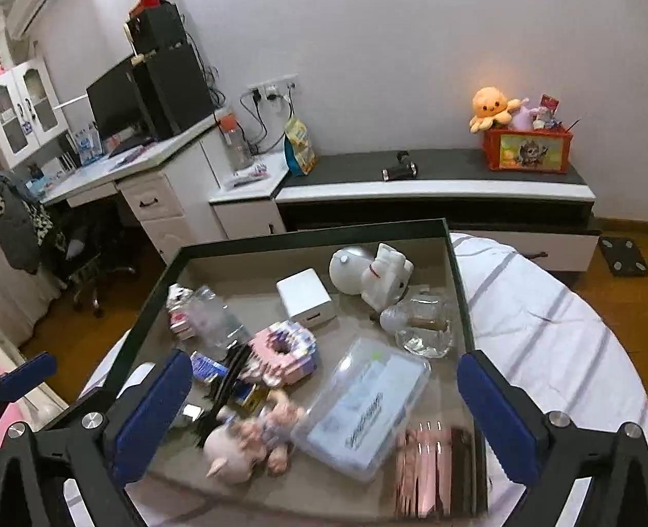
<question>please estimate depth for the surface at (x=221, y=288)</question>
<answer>13.4 in</answer>
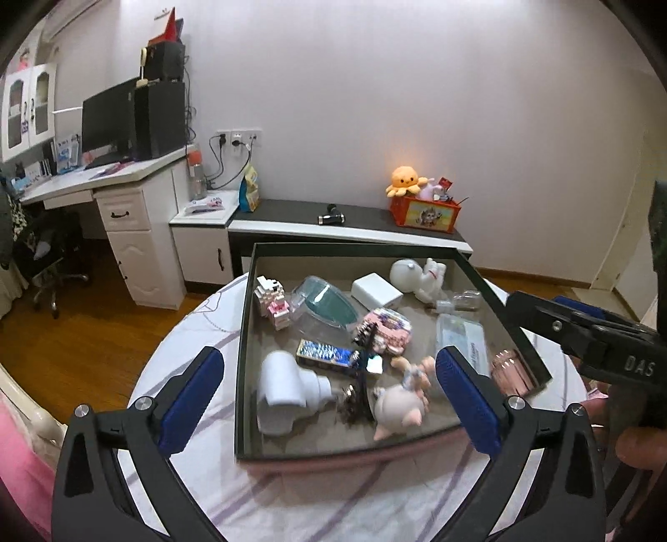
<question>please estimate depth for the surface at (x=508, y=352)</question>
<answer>8.0 in</answer>
